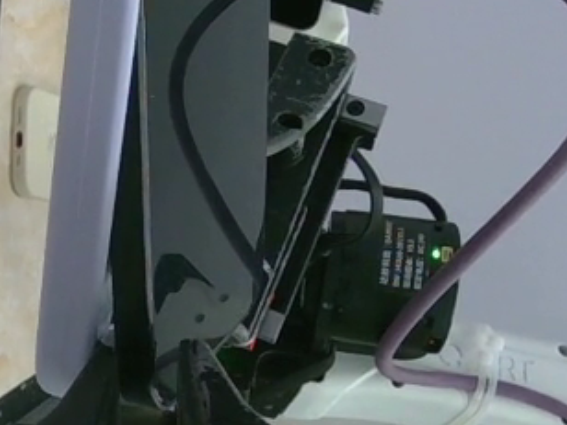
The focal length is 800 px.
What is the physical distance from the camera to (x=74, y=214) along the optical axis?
0.407ft

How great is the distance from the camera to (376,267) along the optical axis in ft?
1.074

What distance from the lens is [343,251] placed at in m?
0.328

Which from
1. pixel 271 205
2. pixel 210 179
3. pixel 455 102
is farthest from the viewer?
pixel 455 102

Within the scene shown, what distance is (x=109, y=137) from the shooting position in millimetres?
120

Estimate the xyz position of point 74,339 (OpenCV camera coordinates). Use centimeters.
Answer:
(-3.5, 2.1, 13.0)

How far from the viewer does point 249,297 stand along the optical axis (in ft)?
0.612

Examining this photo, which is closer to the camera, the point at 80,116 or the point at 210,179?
the point at 80,116

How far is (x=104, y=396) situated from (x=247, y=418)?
0.82 inches

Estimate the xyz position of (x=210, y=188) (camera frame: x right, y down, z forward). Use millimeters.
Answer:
(-15, -5, 159)

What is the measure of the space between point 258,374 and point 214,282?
209mm

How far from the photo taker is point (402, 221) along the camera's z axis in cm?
34.0

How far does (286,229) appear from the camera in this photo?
247 mm

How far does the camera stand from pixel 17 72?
520 mm

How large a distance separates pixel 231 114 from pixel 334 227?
0.183 m

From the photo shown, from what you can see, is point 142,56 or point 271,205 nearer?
point 142,56

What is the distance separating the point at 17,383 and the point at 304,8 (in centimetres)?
35.4

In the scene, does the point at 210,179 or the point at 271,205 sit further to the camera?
the point at 271,205

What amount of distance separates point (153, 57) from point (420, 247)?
0.218 meters

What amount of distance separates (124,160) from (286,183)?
4.98 inches

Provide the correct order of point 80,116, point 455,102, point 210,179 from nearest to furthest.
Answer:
1. point 80,116
2. point 210,179
3. point 455,102

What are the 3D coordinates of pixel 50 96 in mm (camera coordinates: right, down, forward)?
(-165, -82, 549)

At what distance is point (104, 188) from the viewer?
0.403 ft
